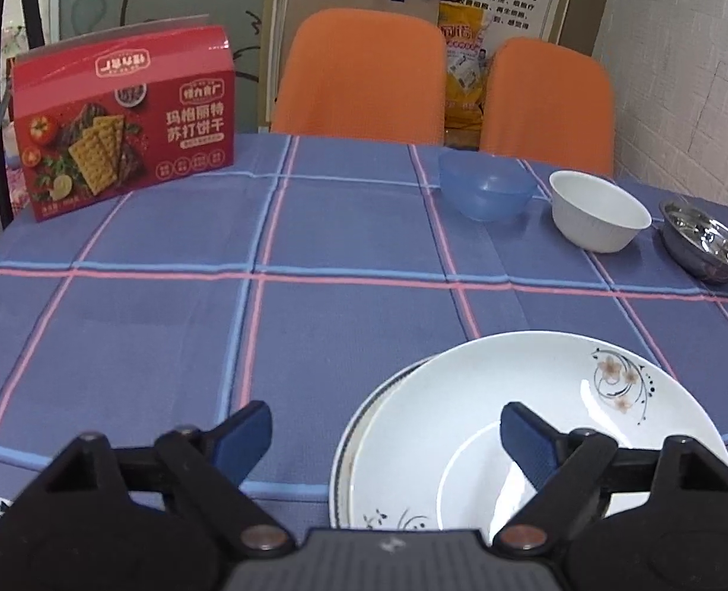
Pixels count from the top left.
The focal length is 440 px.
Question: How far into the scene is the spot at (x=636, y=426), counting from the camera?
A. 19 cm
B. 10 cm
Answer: A. 19 cm

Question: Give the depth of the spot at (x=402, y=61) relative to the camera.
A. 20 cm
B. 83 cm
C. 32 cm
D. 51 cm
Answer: B. 83 cm

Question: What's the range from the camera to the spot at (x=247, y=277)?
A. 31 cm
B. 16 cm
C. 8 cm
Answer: A. 31 cm

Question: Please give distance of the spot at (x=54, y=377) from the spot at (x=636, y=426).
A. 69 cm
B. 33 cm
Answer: B. 33 cm

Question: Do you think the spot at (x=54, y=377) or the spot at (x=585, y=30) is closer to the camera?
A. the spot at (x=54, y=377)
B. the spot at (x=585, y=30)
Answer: A. the spot at (x=54, y=377)

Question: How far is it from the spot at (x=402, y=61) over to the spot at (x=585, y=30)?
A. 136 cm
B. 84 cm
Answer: B. 84 cm

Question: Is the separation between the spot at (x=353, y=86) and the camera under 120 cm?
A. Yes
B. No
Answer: A. Yes

